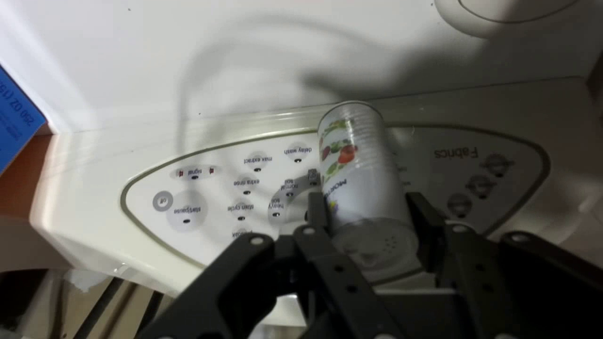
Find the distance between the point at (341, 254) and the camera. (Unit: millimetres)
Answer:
104
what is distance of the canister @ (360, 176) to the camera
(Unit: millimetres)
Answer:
158
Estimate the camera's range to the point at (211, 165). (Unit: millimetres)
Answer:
304
